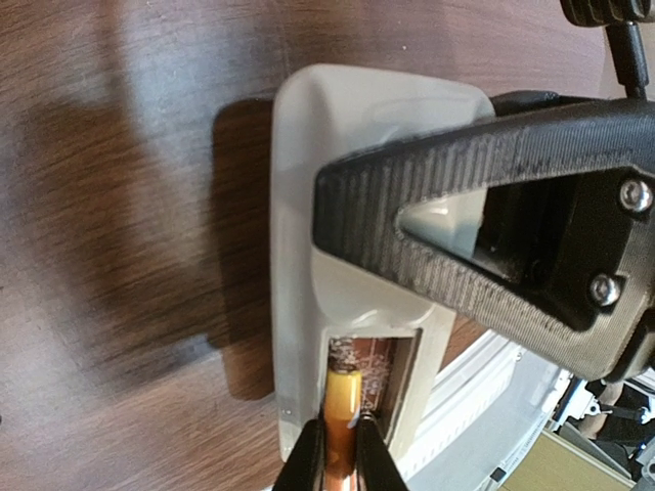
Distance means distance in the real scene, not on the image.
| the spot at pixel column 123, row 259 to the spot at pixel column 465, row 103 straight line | 0.095 m |
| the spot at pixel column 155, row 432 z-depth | 0.107 m |
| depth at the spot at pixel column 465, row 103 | 0.061 m |
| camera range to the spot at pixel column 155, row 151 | 0.081 m |
